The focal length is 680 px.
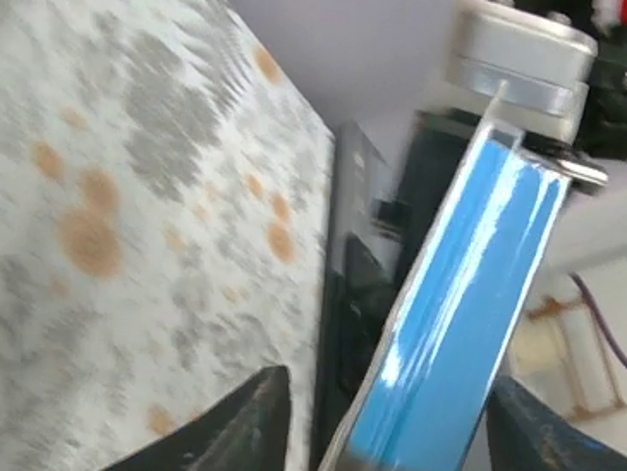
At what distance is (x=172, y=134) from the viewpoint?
21.69 inches

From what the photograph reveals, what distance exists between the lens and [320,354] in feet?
2.010

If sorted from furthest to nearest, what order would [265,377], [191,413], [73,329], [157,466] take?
[191,413] → [73,329] → [265,377] → [157,466]

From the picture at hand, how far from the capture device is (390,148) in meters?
0.919

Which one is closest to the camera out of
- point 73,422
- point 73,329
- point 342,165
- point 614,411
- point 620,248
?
point 73,422

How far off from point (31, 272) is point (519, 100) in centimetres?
28.8

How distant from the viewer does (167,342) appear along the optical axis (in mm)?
458

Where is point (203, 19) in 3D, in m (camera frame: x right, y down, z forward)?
(-0.099, -0.197, 0.659)

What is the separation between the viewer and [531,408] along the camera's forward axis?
0.110m

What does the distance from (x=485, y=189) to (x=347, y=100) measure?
72.8cm

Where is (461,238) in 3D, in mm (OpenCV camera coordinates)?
(33, 1, 149)

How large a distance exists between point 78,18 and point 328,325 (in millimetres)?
325

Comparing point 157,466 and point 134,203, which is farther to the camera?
point 134,203

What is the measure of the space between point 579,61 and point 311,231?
0.487 metres

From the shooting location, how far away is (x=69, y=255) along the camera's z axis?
418 mm

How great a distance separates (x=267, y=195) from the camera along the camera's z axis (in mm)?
640

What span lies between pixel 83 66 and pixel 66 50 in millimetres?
14

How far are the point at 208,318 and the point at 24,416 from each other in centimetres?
17.0

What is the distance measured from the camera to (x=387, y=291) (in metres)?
0.682

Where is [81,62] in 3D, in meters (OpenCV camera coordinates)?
(-0.157, -0.117, 0.495)

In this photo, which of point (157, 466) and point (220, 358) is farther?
point (220, 358)

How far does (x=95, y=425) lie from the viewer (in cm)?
38.5

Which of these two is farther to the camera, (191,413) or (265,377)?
(191,413)
